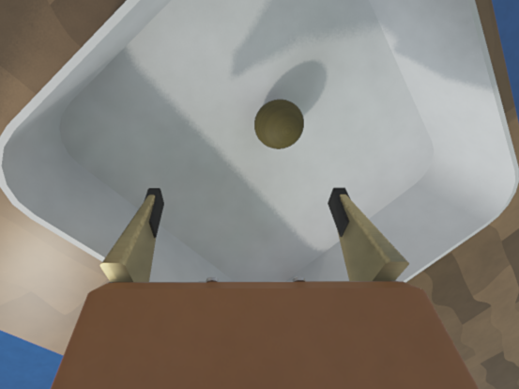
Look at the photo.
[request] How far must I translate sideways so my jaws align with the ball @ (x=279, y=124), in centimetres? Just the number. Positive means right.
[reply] 2.6
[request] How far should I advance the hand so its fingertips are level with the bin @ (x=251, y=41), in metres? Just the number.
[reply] 0.108
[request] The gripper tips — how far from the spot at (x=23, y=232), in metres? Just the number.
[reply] 0.213
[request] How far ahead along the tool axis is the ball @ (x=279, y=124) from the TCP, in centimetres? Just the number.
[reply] 5.8
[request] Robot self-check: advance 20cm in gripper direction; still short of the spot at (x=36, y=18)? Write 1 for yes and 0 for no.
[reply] 0
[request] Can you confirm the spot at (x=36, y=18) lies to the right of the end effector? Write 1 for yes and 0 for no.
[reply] 0
